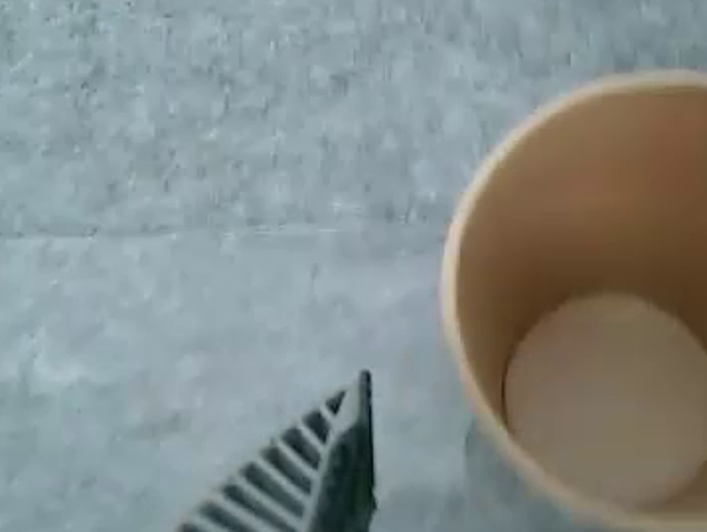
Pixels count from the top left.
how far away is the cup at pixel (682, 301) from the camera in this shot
21.1 centimeters
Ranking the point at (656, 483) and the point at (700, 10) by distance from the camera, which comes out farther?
the point at (700, 10)
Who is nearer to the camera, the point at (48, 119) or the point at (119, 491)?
the point at (119, 491)
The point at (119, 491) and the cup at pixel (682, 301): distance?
14.6 centimeters
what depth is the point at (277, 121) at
25.9 centimeters
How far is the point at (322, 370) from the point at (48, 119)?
11.4 centimeters
